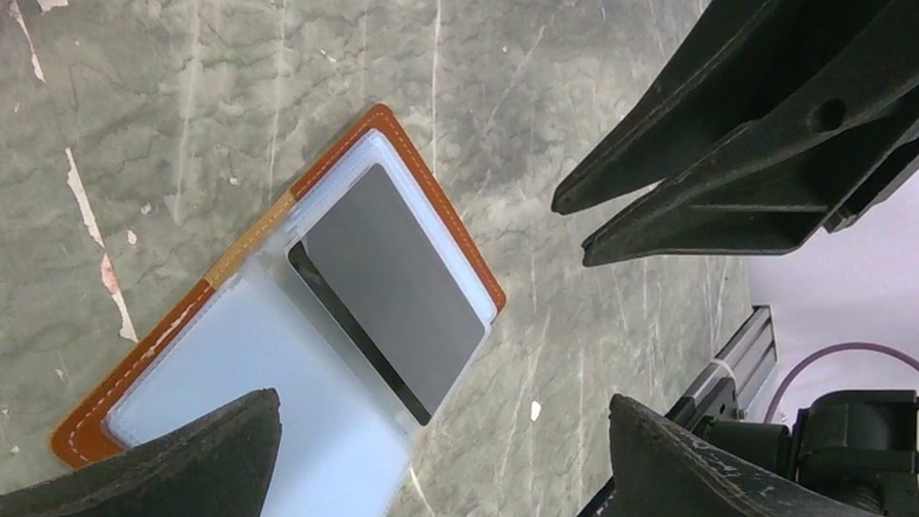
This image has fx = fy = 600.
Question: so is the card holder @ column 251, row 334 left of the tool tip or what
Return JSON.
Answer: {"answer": true}

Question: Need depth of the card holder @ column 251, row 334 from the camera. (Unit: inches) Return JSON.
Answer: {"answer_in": 6.9}

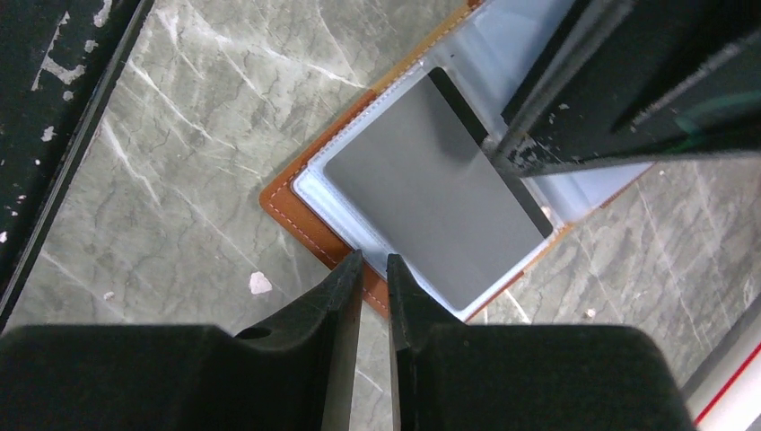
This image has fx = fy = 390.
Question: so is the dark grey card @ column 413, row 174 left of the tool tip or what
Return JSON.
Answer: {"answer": false}

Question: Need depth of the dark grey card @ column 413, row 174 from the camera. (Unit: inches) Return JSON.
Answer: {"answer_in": 5.9}

